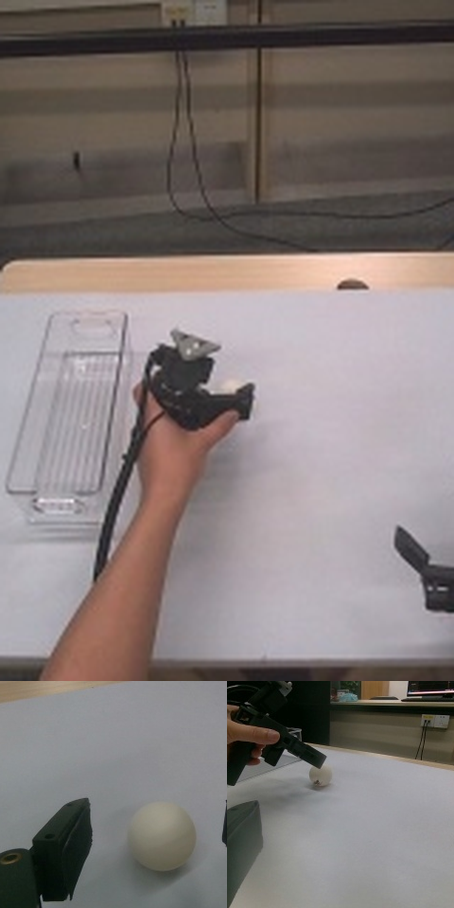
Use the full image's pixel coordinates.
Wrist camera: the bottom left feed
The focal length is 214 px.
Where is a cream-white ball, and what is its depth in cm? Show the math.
Pixel: (162, 834)
Endpoints: (162, 802), (162, 871)
Size in the image = 871 - 802 = 69 px
Real size: about 3.8 cm
Depth = focal length * real size / size in the image = 214 * 3.8 / 69 = 11.8 cm
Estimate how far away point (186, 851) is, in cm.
11.7
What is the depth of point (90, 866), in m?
0.133
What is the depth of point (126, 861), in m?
0.137
